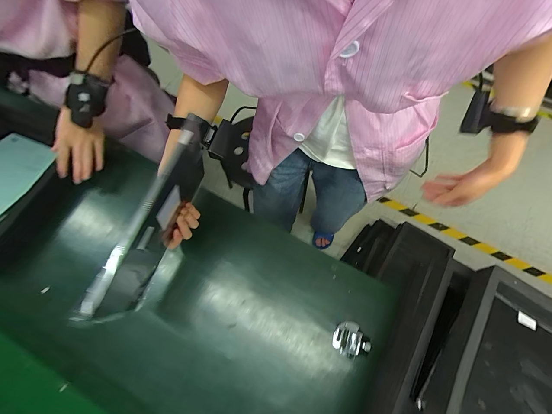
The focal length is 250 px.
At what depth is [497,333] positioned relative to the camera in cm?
30.9

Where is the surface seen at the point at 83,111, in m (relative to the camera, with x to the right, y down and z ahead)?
(-0.345, -0.170, 0.450)

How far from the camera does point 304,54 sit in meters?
0.23

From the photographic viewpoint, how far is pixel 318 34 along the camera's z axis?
0.703ft

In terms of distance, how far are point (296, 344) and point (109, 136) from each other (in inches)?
21.77

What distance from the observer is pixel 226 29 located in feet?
0.79

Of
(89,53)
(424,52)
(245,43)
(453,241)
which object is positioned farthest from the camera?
(453,241)

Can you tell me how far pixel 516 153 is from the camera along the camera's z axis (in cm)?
38.9

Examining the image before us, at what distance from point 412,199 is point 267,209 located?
933 millimetres

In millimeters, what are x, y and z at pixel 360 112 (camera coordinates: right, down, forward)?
(127, -143, 379)

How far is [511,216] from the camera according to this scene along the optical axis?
1.33 m

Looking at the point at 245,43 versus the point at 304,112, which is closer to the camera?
the point at 245,43

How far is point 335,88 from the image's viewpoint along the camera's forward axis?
0.890ft

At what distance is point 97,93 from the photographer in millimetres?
468

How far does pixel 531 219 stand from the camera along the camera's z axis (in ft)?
4.37

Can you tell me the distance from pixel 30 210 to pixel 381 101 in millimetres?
636

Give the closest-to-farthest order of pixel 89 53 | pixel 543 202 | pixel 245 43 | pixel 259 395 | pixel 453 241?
1. pixel 245 43
2. pixel 259 395
3. pixel 89 53
4. pixel 453 241
5. pixel 543 202

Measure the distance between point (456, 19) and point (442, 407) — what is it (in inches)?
14.17

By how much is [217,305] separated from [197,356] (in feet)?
0.27

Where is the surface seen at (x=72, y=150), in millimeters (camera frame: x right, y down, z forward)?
(-391, -108, 482)

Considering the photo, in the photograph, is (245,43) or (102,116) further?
(102,116)

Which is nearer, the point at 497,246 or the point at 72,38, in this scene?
the point at 72,38

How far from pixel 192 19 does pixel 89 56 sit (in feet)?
1.16
